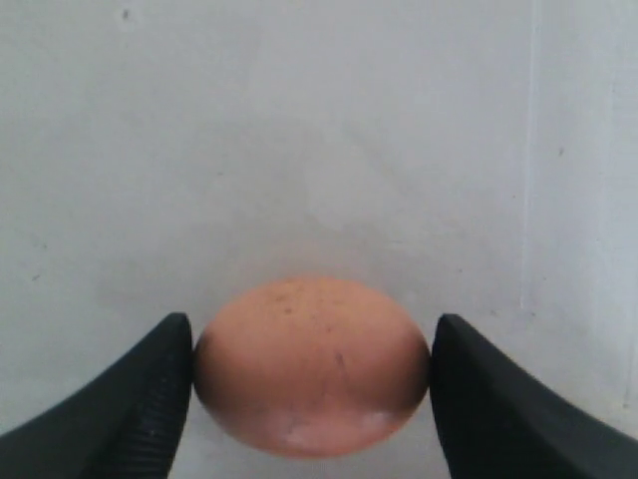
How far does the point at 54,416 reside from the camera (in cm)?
7.3

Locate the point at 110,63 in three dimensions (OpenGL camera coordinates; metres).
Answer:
(-0.057, 0.043, -0.136)

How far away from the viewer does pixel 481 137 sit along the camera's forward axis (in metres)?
0.15

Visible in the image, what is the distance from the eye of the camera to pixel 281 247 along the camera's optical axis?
0.481ft

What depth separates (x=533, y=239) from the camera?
15.4 cm

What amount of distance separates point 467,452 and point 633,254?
10.0cm

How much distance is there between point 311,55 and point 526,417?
0.11 metres

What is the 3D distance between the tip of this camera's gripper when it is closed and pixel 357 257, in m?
0.04

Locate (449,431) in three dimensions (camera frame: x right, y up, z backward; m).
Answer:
(0.028, -0.045, -0.105)

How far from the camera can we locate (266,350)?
0.10 m

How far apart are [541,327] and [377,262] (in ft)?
0.19

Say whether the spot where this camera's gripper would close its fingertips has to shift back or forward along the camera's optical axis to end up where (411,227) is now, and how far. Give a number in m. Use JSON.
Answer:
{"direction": "forward", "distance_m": 0.030}

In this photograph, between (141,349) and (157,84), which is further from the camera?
(157,84)

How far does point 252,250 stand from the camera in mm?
146

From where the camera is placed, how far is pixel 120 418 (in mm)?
75

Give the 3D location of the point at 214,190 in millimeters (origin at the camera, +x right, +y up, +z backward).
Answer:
(-30, 8, -143)

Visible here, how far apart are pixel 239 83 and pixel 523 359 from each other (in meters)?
0.12

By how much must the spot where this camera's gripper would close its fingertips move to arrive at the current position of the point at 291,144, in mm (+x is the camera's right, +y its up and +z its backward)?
(-7, 54, -23)

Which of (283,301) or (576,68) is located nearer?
(283,301)

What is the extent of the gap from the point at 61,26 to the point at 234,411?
0.361 feet

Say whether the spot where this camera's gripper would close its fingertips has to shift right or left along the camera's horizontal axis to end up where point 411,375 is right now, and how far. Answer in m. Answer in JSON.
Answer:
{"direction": "right", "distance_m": 0.020}

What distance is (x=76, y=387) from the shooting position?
145mm

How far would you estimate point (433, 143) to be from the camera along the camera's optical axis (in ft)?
0.48

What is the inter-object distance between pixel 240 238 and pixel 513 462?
9.3cm
